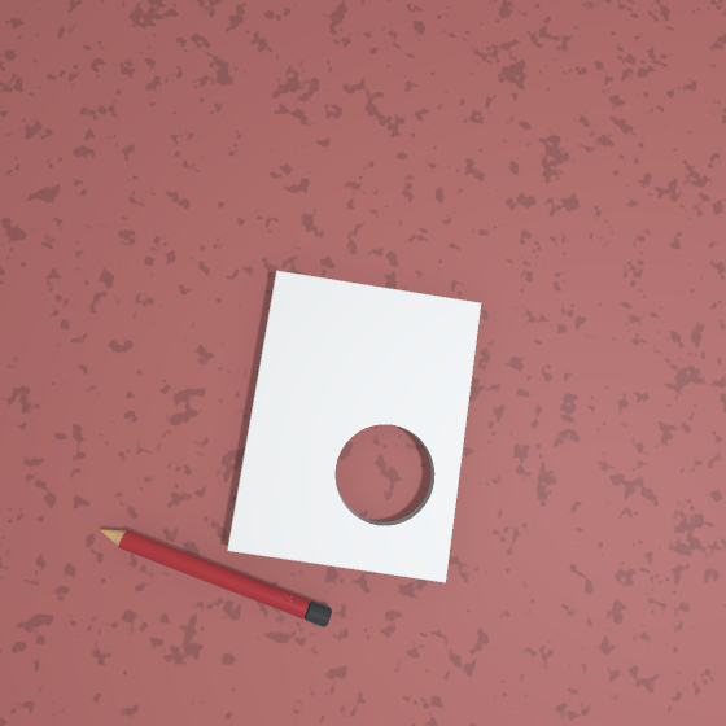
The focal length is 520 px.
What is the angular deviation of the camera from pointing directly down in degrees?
7
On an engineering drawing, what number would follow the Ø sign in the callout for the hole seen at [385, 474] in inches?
2
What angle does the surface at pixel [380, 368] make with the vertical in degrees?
90
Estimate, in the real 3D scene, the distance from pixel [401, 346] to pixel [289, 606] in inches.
5
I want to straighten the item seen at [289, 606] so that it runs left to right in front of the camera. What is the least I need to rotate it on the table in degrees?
21
